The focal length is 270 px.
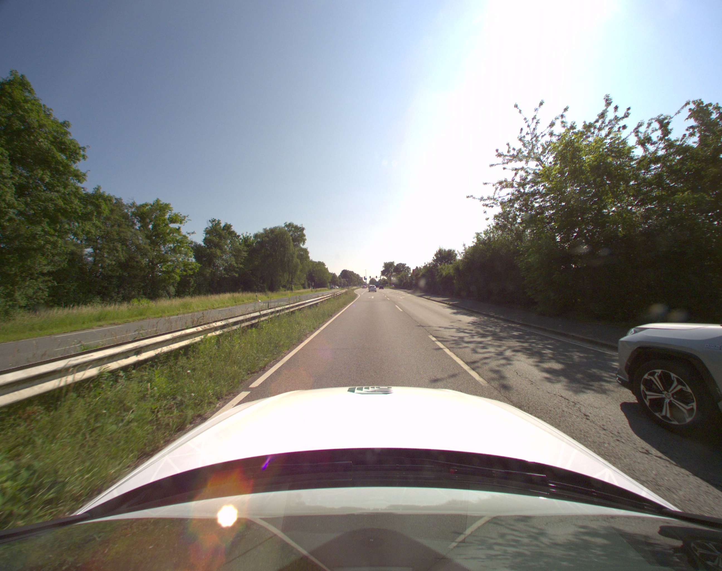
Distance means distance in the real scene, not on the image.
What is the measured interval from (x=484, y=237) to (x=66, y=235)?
25.4m

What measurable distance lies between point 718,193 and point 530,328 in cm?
743

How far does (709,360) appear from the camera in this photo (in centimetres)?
245

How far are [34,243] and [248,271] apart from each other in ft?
138

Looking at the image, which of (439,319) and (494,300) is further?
(494,300)

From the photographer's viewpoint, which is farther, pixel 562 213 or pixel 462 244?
pixel 462 244

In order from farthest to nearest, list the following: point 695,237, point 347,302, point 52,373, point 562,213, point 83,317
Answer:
point 347,302, point 83,317, point 562,213, point 695,237, point 52,373

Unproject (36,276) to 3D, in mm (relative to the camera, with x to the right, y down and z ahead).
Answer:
(-16557, -359, 13581)

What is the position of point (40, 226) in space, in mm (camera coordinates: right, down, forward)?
(-18480, -3198, 15317)

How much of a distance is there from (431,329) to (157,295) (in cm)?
3585

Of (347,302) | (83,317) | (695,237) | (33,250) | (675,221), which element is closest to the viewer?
(695,237)

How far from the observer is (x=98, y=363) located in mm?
3413

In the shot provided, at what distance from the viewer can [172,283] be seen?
116 ft

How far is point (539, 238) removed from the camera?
38.3 feet

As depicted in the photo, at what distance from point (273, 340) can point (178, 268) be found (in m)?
36.3

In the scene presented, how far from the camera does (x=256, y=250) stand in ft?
183

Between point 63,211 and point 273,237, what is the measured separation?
143 ft

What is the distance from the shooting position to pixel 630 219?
324 inches

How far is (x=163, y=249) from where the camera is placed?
107ft

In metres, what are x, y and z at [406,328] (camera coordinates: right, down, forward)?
(1.45, 1.56, 9.67)

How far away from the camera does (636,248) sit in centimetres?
843

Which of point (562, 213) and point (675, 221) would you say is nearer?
point (675, 221)

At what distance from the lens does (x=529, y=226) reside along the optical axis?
11662 millimetres
